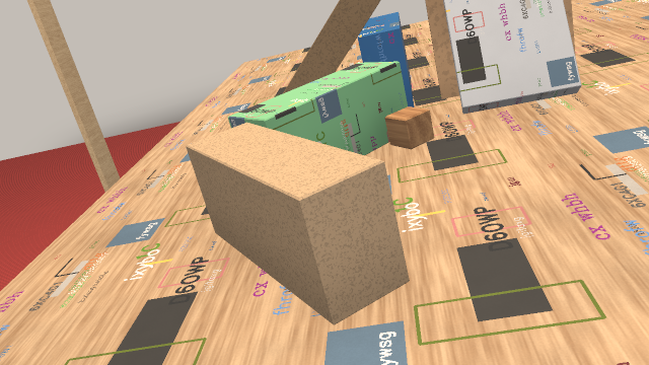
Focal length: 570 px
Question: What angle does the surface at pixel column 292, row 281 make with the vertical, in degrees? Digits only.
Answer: 0

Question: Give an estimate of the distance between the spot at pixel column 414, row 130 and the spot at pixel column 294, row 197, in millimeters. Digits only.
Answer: 214

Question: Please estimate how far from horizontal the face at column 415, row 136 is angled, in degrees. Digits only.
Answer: 90

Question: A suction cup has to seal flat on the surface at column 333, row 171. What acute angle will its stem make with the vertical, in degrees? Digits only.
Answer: 0

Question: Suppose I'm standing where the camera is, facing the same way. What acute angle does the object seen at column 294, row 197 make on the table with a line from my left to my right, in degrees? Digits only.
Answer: 58

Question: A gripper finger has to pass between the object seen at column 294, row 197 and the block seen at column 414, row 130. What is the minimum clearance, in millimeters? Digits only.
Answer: 113

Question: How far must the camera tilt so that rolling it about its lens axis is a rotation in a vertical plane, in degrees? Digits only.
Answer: 21

